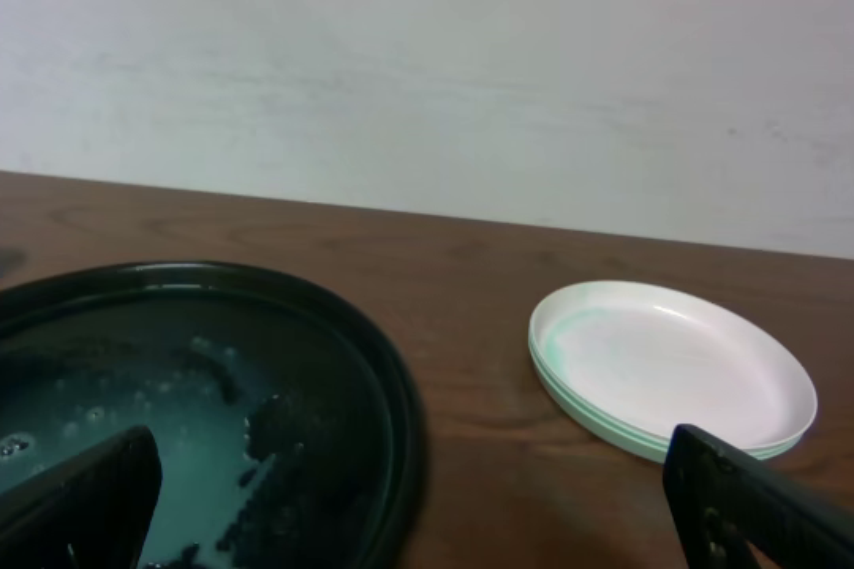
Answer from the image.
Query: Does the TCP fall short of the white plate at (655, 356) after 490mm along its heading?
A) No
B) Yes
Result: A
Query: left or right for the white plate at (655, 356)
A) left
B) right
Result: B
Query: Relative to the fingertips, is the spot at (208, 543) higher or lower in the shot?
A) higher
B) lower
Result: B
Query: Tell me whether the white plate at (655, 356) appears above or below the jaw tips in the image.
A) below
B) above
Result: B
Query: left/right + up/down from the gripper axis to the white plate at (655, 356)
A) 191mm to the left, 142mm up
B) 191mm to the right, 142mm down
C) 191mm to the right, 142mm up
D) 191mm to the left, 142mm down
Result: B
